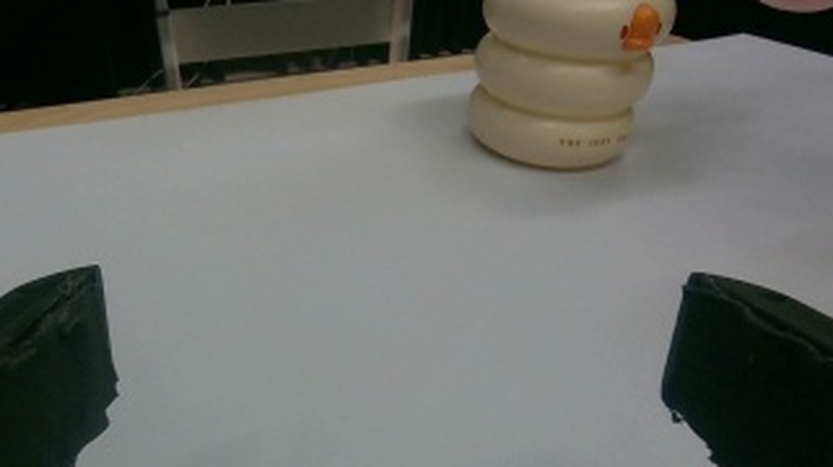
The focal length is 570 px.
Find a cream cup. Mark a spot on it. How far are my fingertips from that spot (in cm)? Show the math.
Where the fingertips would meet: at (382, 307), depth ~ 11.4 cm
Cream cup: at (569, 11), depth ~ 28.8 cm
Ahead = object depth - fingertip depth = 28.8 - 11.4 = 17.4 cm
Right of the fingertips ~ 11.1 cm
Down from the fingertips ~ -14.1 cm
Straight-line distance = sqrt(ahead**2 + right**2 + down**2) = sqrt(17.4**2 + 11.1**2 + (-14.1)**2) = 25.0 cm
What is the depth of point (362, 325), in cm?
22.9
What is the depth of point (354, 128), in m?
0.384
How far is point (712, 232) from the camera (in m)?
0.289
